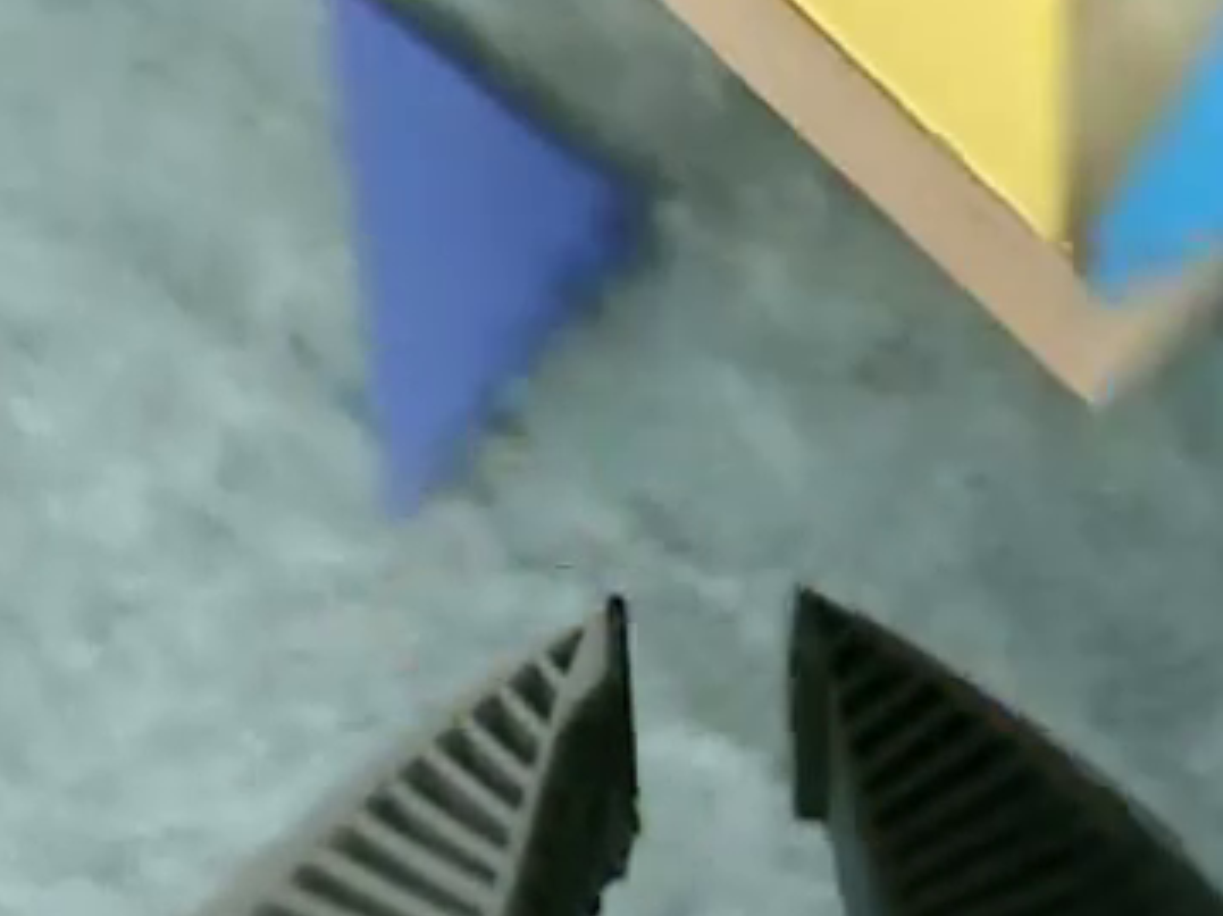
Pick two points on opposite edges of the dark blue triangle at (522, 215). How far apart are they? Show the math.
True size ≈ 3.4 cm
Opposite edges: (356, 236), (650, 199)
Apparent size = sqrt((650 - 356)^2 + (236 - 199)^2) = 296 px
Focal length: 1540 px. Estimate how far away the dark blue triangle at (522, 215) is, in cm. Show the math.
Depth = focal length * true size / apparent size = 1540 * 3.4 / 296 = 17.7 cm
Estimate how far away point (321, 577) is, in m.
0.189
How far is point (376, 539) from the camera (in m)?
0.187
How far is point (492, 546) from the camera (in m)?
0.184
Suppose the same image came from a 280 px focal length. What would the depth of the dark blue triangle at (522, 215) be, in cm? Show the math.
Depth = focal length * true size / apparent size = 280 * 3.4 / 296 = 3.2 cm
